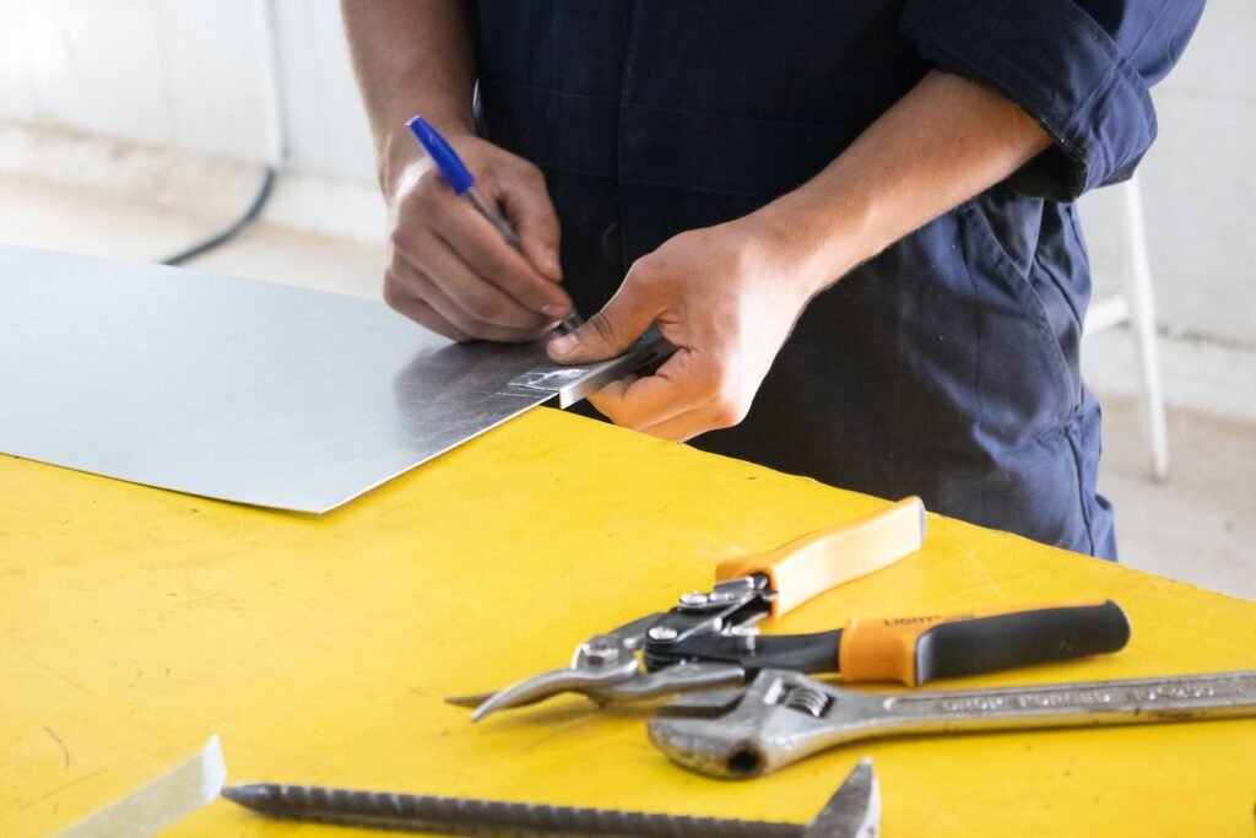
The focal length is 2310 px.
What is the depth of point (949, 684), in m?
0.823
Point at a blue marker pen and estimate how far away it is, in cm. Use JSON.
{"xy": [469, 190], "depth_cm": 111.6}
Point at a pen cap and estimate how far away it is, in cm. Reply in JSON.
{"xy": [442, 155], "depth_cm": 110.3}
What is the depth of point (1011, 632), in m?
0.826
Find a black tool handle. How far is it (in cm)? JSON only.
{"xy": [920, 644], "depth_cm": 81.6}
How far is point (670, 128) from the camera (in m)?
1.146
